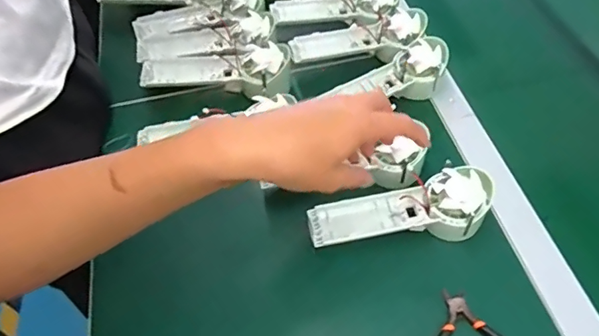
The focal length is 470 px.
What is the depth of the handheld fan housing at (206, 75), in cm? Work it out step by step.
Edges: (140, 85), (290, 69)
Real span ≈ 18.7 cm
Apparent span = √((290 - 140)² + (85 - 69)²) = 151 px
Depth = focal length · real span / apparent span = 470 · 18.7 / 151 = 58.2 cm
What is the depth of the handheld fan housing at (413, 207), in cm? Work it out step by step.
Edges: (307, 221), (492, 199)
Real span ≈ 18.1 cm
Apparent span = √((492 - 307)² + (221 - 199)²) = 186 px
Depth = focal length · real span / apparent span = 470 · 18.1 / 186 = 45.7 cm
